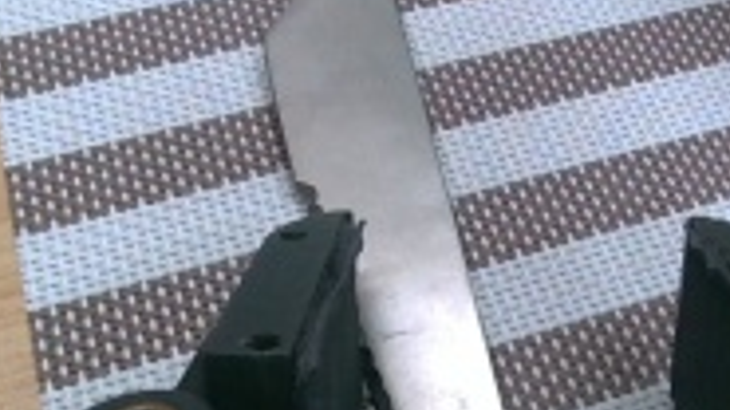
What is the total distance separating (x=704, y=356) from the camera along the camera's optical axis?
8.6 centimetres

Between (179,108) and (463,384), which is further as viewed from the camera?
(179,108)

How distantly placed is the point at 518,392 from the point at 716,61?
0.06m

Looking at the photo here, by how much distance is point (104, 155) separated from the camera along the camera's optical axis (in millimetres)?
126

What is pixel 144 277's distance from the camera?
117mm

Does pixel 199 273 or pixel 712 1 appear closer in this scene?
pixel 199 273

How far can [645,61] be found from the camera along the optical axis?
0.13 m

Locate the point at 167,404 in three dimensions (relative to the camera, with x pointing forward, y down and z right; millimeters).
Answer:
(74, 17, -17)

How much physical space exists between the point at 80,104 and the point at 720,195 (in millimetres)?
93

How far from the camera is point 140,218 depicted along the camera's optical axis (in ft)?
0.40

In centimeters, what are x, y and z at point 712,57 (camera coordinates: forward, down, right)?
(13.2, -2.3, 5.5)

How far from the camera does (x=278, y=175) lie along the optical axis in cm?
12.4

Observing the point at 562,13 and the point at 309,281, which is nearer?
the point at 309,281

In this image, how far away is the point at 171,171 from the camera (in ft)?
0.41

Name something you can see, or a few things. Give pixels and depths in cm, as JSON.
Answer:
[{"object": "knife", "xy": [392, 222], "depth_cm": 11.8}]

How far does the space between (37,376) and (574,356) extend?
0.07 metres

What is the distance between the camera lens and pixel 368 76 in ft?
0.43
